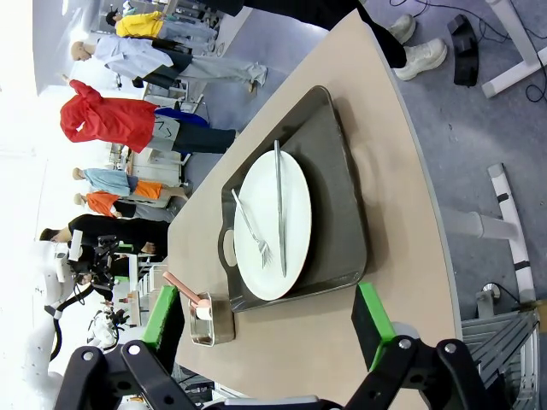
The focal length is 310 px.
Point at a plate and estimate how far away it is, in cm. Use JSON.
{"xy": [273, 227], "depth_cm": 52.6}
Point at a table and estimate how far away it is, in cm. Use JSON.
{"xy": [402, 154], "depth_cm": 33.3}
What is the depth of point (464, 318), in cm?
91.8
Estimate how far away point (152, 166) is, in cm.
396.8
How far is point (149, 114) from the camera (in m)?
2.09
